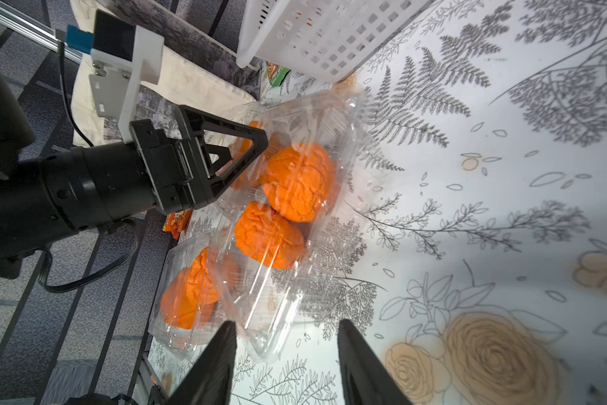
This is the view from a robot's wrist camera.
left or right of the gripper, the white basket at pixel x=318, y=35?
right
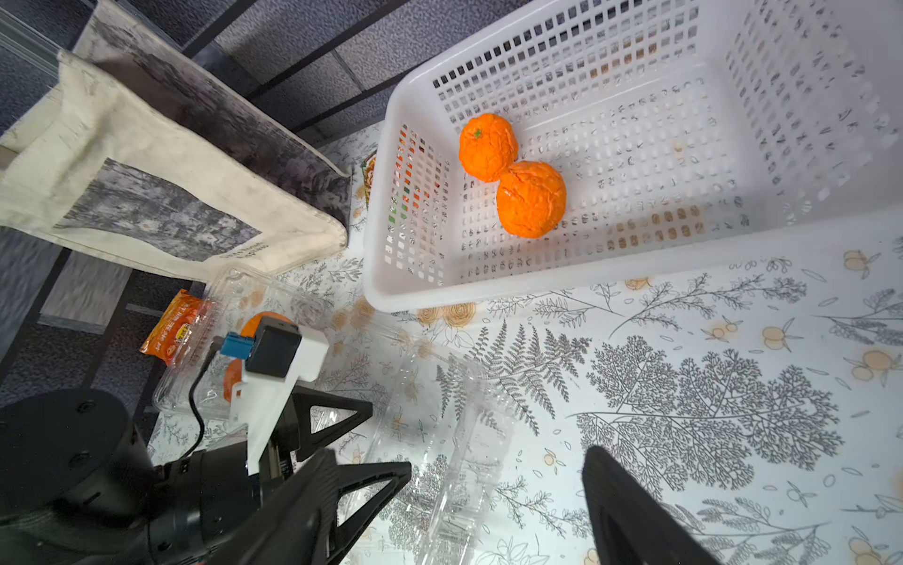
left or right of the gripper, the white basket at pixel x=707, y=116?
right
